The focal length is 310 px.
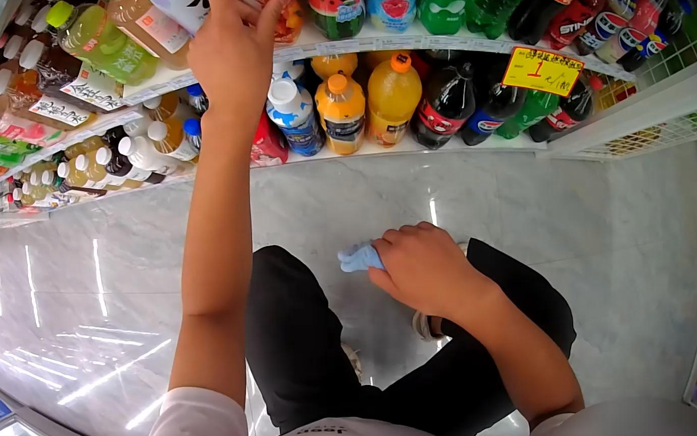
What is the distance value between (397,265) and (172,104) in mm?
578

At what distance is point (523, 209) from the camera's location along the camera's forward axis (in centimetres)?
80.9

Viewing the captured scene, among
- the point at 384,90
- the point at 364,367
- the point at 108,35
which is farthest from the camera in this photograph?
the point at 364,367

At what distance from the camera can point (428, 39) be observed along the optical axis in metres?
0.337

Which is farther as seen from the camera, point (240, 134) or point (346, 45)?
point (346, 45)

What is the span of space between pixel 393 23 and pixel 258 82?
18.6 centimetres

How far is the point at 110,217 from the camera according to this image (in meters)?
0.834

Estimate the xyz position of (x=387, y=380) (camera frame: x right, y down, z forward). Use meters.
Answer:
(0.129, 0.454, 0.798)

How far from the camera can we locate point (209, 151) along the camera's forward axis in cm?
27.3

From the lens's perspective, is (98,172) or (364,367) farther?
(364,367)

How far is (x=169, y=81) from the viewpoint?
34.1 cm

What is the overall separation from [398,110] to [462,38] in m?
0.215

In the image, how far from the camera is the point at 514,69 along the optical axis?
0.374 meters

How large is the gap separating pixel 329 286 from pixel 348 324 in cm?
12.2

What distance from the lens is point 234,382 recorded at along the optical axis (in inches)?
10.50

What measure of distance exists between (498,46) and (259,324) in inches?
22.28

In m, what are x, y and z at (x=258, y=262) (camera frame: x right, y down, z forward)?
(-0.158, 0.079, 0.529)

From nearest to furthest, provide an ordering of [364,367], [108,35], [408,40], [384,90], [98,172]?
[108,35], [408,40], [384,90], [98,172], [364,367]

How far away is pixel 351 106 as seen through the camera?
1.631ft

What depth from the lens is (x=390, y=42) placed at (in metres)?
0.344

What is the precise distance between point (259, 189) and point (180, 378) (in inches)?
25.71

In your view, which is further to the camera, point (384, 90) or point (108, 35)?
point (384, 90)

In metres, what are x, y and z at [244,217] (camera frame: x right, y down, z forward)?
(-0.109, -0.001, 0.316)
